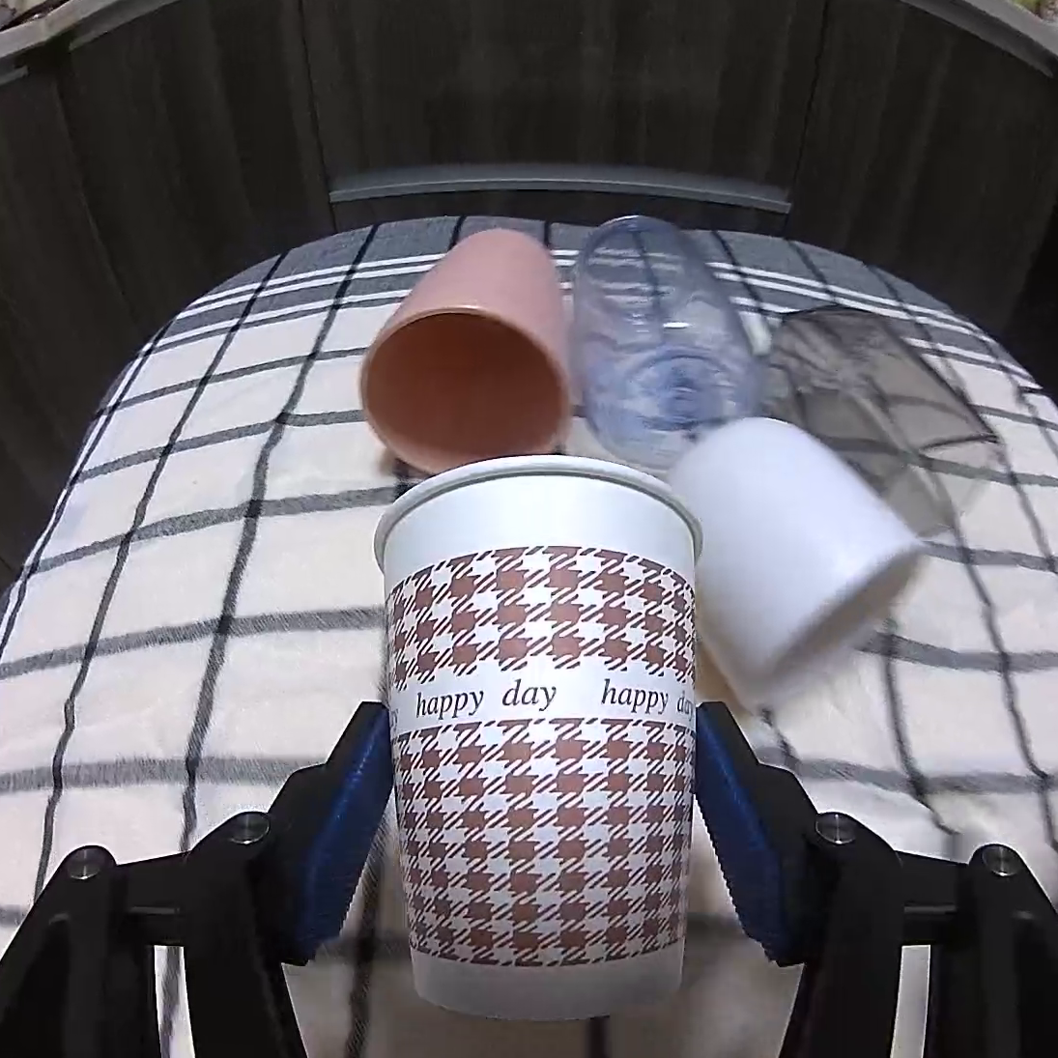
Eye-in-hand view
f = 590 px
Copying the photo's arrangement of the houndstooth paper cup at (542,729) and the white cup at (790,544) onto a shelf, which side would the houndstooth paper cup at (542,729) occupy, left or right?
[A] right
[B] left
B

To move the checked cloth at (113,633) closer to the middle of the picture, which way would it have to go, left or right?
[A] left
[B] right
B

If you ran a tape measure from the lens to each object, which of the white cup at (790,544) or the houndstooth paper cup at (542,729) would give the larger reading?
[A] the houndstooth paper cup
[B] the white cup
B

If this photo were mirrored horizontally, which would appear on the left, the white cup at (790,544) or the houndstooth paper cup at (542,729)?
[A] the white cup
[B] the houndstooth paper cup
A

